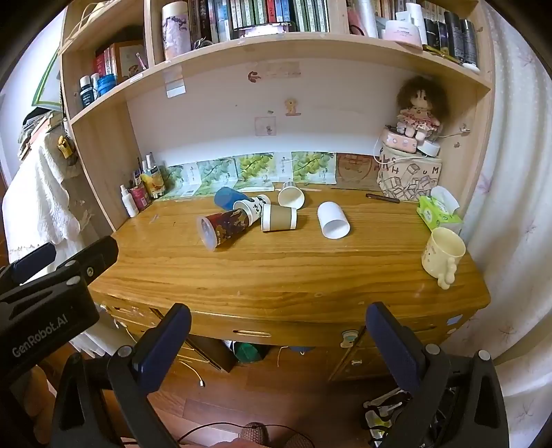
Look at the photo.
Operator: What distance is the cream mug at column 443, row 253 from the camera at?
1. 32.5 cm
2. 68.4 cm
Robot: 1.
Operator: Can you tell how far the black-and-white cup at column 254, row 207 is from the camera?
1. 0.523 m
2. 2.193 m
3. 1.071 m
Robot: 1.
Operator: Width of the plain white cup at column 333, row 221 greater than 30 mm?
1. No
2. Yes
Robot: 2.
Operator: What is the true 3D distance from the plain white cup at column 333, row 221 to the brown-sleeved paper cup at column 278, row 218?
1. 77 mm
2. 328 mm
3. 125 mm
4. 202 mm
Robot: 3.
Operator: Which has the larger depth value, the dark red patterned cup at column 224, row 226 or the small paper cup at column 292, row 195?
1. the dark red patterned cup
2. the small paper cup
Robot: 2.
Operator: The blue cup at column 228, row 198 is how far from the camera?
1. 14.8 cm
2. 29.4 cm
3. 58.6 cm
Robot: 3.
